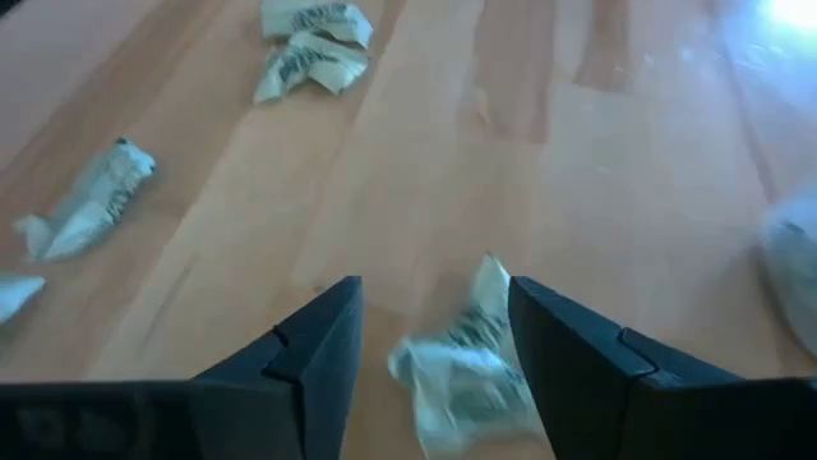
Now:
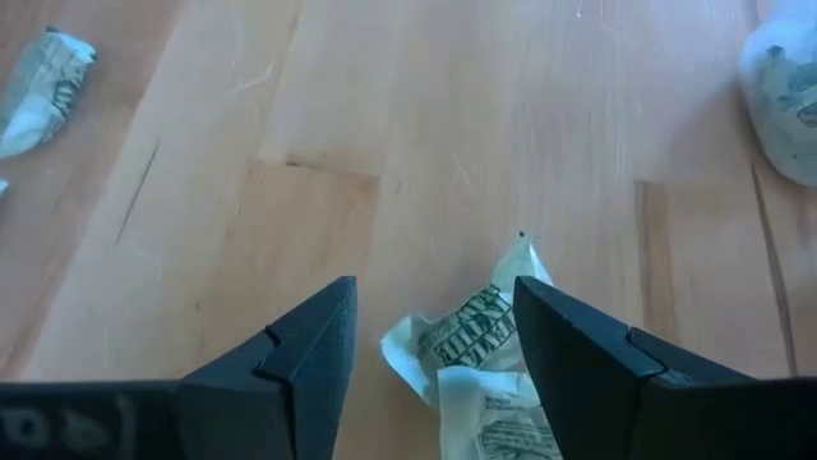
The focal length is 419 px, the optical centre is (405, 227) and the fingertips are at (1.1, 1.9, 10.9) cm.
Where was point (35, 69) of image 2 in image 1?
[99, 178]
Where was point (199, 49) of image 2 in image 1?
[250, 168]
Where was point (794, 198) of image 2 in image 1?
out of view
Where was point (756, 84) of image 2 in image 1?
[780, 261]
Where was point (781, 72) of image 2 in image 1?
[806, 253]
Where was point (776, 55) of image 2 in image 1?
[799, 235]
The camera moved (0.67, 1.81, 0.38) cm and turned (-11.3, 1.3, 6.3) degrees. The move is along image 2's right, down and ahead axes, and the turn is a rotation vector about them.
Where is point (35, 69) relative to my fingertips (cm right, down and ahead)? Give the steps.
Same point in image 1: (99, 178)
Lens distortion: small
Without the rotation = (99, 178) rotated by (11.3, -1.3, -6.3) degrees = (64, 127)
Shift in y = 127 - 69 = 58 px
Pixels from centre = 127 - 227 = -100 px
Depth = (focal length · move down - pixels from centre · move ahead) / shift = (419 · 1.81 - (-100) · 0.38) / 58 = (758.39 - (-38)) / 58 = 796.39 / 58 = 13.7 cm
Right of the camera ≈ -12.3 cm
Down from the camera ≈ -5.2 cm
Offset = (right, down, depth) - fingertips = (-12.3, -5.2, 13.7) - (1.1, 1.9, 10.9) = (-13.4, -7.1, 2.8) cm
Between the fingers? no
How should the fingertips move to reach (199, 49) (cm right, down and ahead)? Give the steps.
Same point in image 1: (250, 168)
Lens distortion: small
Without the rotation = (250, 168) rotated by (11.3, -1.3, -6.3) degrees = (221, 99)
Shift in y = 99 - 49 = 50 px
Pixels from centre = 99 - 227 = -128 px
Depth = (focal length · move down - pixels from centre · move ahead) / shift = (419 · 1.81 - (-128) · 0.38) / 50 = (758.39 - (-48.64)) / 50 = 807.03 / 50 = 16.1 cm
Right of the camera = (x - centre x) · depth / focal length = (199 - 405) · 16.1 / 419 = -7.9 cm
Down from the camera = (y - centre y) · depth / focal length = (49 - 227) · 16.1 / 419 = -6.8 cm
Offset = (right, down, depth) - fingertips = (-7.9, -6.8, 16.1) - (1.1, 1.9, 10.9) = (-9.0, -8.7, 5.2) cm
Between the fingers? no
